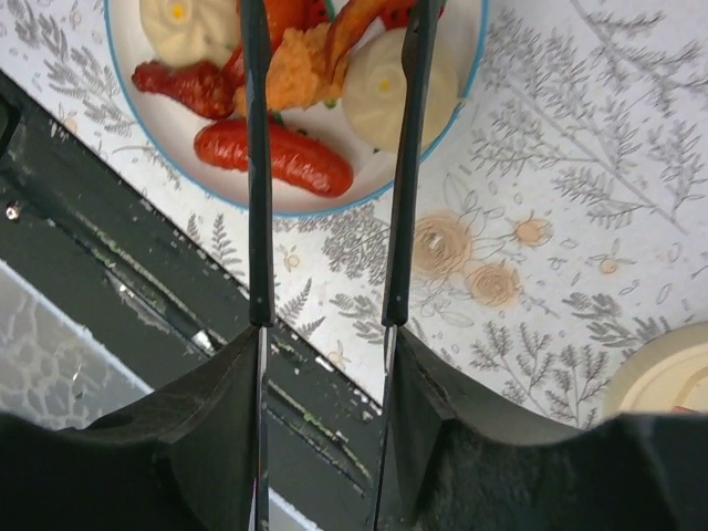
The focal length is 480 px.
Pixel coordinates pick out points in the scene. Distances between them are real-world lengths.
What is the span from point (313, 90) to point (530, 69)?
0.115m

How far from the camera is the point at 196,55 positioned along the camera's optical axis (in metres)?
0.245

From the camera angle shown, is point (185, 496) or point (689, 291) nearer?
point (185, 496)

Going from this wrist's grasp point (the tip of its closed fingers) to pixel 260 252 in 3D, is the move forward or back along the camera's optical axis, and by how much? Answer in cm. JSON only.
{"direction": "back", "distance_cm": 2.1}

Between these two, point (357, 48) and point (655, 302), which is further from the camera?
point (655, 302)

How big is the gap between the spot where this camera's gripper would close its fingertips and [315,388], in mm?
204

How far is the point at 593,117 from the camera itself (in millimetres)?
258

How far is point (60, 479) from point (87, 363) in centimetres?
38.0

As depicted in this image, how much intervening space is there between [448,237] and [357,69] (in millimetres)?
112

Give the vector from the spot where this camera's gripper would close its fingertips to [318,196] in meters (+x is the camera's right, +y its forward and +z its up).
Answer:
(-0.012, 0.125, 0.060)

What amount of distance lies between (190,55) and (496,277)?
212 mm

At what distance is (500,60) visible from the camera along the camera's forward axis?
25.6 cm

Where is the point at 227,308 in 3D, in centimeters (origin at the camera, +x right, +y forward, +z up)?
(-8.9, 33.1, -3.0)

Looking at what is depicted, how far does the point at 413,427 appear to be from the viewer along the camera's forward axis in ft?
0.314

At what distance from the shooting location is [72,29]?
287 millimetres

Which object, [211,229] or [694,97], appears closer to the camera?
[694,97]

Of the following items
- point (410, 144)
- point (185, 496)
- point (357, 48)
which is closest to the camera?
point (185, 496)

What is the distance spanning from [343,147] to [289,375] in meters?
0.166

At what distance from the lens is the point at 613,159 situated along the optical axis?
0.861 ft

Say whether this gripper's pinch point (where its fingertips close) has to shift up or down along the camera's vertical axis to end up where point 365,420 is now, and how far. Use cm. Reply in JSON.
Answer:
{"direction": "down", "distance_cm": 9.1}

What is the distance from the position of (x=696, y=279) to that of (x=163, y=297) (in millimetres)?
334

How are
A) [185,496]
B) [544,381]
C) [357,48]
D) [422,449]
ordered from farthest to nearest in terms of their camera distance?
[544,381]
[357,48]
[422,449]
[185,496]

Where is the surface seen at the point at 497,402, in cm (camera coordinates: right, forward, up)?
(2.5, 8.5, -2.4)

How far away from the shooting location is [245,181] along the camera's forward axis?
0.280 m

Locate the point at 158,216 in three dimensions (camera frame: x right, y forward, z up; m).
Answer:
(-0.132, 0.317, 0.033)

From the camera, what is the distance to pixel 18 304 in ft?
1.176

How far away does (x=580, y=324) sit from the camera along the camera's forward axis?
0.294 meters
